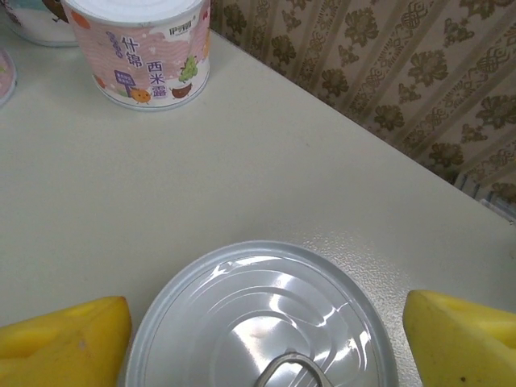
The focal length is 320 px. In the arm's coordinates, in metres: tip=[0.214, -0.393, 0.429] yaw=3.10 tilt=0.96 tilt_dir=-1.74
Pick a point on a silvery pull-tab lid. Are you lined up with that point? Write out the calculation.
Silvery pull-tab lid: pixel (258, 322)
Spot straight below the gripper: (247, 325)
Error right in the picture ~ 0.005 m
Error up in the picture ~ 0.002 m
Picture right, in the arm's axes = (cos(yaw), sin(yaw)) = (cos(3.10), sin(3.10)) = (-0.999, 0.042)
Picture up, in the arm's axes = (-sin(yaw), cos(yaw)) = (-0.042, -0.999)
Move = error right * picture right + error up * picture up = 0.005 * (-0.999, 0.042) + 0.002 * (-0.042, -0.999) = (-0.005, -0.002) m
New position = tip + move = (0.214, -0.393) + (-0.005, -0.002) = (0.209, -0.395) m
Length of the move = sqrt((-0.005)**2 + (-0.002)**2) = 0.005 m
Lined up (within 0.02 m)? 0.005 < 0.02, so yes
